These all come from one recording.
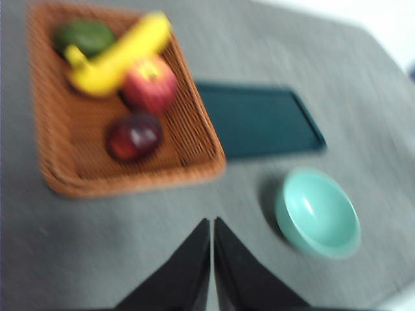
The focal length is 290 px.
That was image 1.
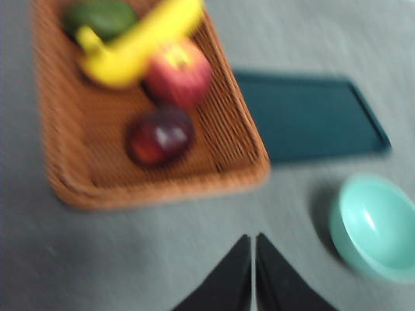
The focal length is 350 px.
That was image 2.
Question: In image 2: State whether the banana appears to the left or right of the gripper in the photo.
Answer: left

